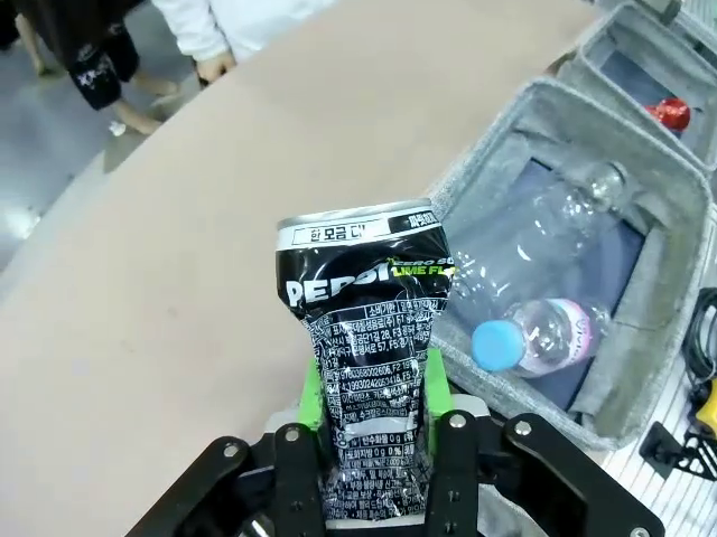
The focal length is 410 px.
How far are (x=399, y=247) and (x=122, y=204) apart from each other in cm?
37.9

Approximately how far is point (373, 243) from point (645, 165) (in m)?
0.384

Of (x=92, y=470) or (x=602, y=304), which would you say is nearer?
(x=92, y=470)

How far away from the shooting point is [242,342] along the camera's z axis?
0.341 m

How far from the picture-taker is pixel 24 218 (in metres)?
1.256

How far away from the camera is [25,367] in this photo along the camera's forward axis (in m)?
0.317

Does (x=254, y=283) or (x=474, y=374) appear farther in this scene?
(x=254, y=283)

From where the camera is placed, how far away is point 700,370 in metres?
0.461

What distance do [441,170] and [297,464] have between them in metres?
0.362

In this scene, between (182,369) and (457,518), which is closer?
(457,518)

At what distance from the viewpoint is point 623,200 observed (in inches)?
15.07

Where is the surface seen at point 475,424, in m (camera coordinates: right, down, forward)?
(0.034, 0.043, 0.109)

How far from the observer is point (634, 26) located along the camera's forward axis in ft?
1.503

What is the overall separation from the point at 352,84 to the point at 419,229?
1.264 feet

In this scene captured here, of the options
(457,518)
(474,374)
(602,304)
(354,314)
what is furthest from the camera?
(602,304)

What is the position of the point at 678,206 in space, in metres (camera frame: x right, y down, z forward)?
(0.335, -0.072, 0.329)

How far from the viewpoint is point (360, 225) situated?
12.5 cm

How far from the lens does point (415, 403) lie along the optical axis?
126mm

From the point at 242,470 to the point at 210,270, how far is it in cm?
28.6

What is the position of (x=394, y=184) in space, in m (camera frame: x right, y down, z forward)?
(0.036, -0.091, 0.400)

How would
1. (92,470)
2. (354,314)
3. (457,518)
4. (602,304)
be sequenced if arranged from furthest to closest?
(602,304) → (92,470) → (354,314) → (457,518)

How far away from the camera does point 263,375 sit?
1.091 feet

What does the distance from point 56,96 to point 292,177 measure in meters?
1.895
